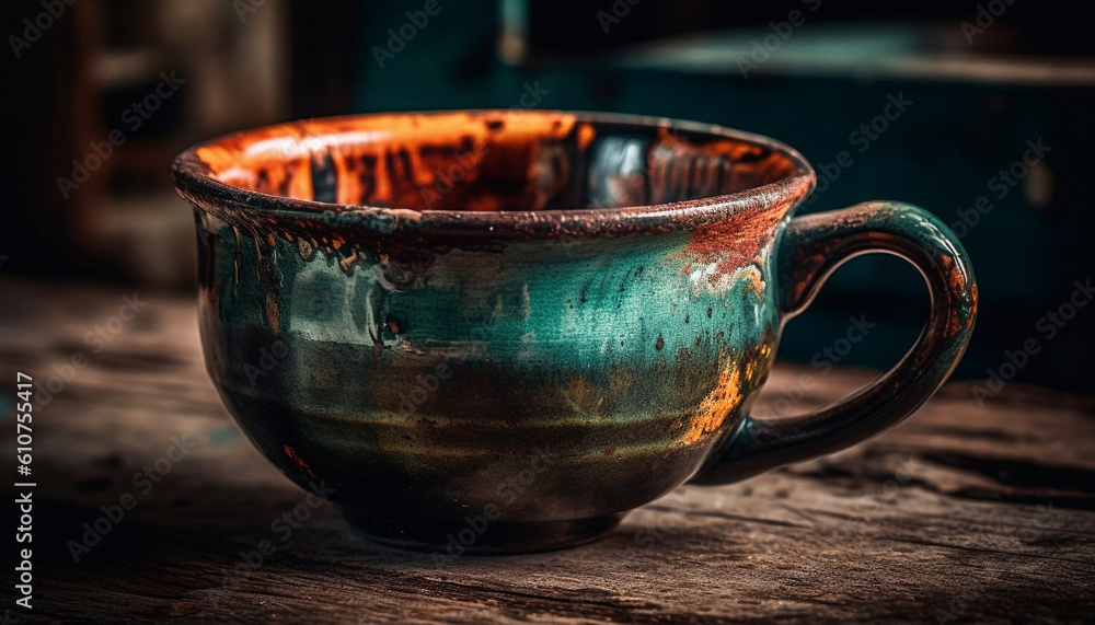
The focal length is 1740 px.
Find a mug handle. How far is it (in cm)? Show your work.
Pixel: (896, 385)
Endpoints: (729, 482), (933, 217)
Span in pixels = √((933 - 729)² + (482 - 217)²) = 334 px
Actual span ≈ 6.2 cm
Distance from the camera = focal length × actual span / span in pixels = 1740 × 6.2 / 334 = 32.3 cm
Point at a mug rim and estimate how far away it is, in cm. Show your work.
Pixel: (503, 222)
Endpoints: (179, 192), (814, 183)
Span in pixels = √((814 - 179)² + (192 - 183)²) = 635 px
Actual span ≈ 10.7 cm
Distance from the camera = focal length × actual span / span in pixels = 1740 × 10.7 / 635 = 29.3 cm
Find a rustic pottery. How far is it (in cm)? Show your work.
Pixel: (528, 313)
Endpoints: (199, 302), (971, 319)
Span in pixels = √((971 - 199)² + (319 - 302)²) = 772 px
Actual span ≈ 13.6 cm
Distance from the camera = focal length × actual span / span in pixels = 1740 × 13.6 / 772 = 30.7 cm
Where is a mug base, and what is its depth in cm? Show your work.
Pixel: (483, 534)
Endpoints: (347, 519), (614, 528)
Span in pixels = √((614 - 347)² + (528 - 519)²) = 267 px
Actual span ≈ 5.0 cm
Distance from the camera = focal length × actual span / span in pixels = 1740 × 5.0 / 267 = 32.6 cm
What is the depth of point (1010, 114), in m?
0.443
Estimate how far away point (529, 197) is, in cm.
38.5
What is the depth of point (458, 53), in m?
0.482
